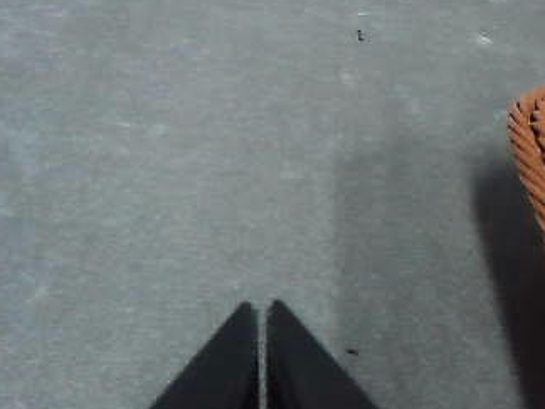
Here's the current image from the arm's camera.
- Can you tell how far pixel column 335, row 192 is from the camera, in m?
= 0.350
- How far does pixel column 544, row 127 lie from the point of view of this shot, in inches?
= 11.0
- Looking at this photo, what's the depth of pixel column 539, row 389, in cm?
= 27.3
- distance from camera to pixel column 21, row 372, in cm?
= 26.3
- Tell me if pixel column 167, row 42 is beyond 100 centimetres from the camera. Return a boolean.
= false
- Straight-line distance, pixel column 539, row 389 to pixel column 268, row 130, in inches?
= 7.1
